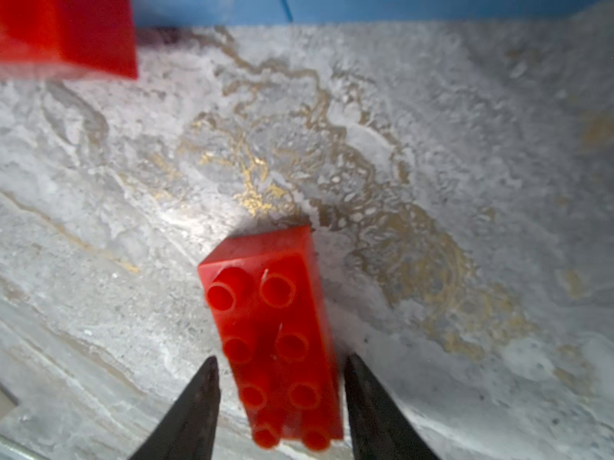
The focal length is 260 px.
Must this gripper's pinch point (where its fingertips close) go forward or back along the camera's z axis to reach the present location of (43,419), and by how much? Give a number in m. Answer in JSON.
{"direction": "forward", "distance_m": 0.036}

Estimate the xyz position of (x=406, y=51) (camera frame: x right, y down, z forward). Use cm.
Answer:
(2.6, -4.4, 6.9)

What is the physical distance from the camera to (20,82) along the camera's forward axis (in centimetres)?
7.7

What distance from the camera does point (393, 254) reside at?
0.282 ft

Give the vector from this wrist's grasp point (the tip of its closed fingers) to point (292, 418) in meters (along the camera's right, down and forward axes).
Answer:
(0.003, 0.009, -0.009)

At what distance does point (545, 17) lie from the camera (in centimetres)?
6.6

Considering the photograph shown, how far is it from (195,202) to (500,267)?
0.10 metres

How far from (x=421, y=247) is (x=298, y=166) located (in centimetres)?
4.5

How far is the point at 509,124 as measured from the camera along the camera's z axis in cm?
7.3

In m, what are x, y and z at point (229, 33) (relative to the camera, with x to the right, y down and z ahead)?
(-0.022, -0.052, 0.070)

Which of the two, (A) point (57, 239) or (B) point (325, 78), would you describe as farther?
(A) point (57, 239)

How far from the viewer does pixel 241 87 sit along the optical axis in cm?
7.4

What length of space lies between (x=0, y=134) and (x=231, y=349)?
111mm

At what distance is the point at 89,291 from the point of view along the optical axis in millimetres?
101

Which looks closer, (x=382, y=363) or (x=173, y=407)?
(x=173, y=407)

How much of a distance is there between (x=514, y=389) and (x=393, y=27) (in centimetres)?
11.6

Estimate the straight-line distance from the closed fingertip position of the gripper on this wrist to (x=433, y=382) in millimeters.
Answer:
54

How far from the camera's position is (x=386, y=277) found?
0.09m

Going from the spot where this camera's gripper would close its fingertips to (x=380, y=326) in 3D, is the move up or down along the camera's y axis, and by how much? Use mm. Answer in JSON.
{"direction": "up", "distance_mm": 17}

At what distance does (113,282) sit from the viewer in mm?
98

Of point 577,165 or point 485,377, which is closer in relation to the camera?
point 577,165

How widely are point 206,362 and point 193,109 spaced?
0.08 metres

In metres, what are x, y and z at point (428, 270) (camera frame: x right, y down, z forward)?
(0.038, 0.012, 0.087)

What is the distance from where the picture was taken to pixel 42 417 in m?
0.13

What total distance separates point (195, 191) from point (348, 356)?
0.248ft
